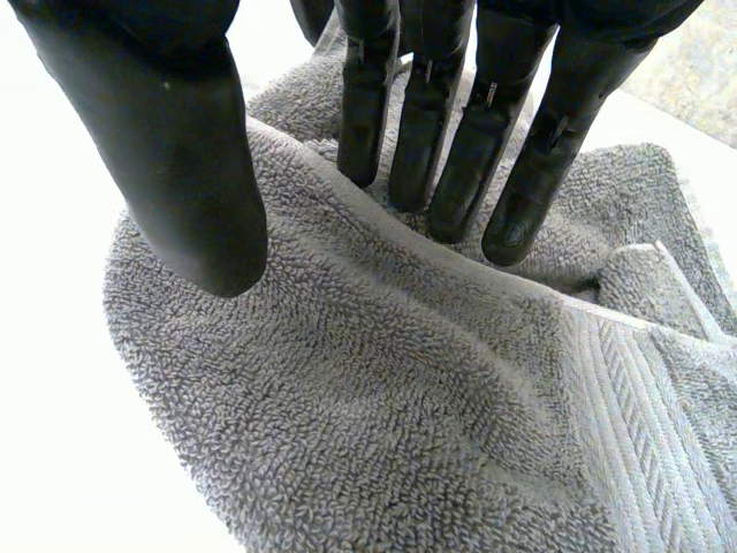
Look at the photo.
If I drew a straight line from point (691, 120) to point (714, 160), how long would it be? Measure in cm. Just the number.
13.6
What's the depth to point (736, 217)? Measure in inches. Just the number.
16.9
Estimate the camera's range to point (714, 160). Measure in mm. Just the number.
558
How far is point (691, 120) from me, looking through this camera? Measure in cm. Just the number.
65.7
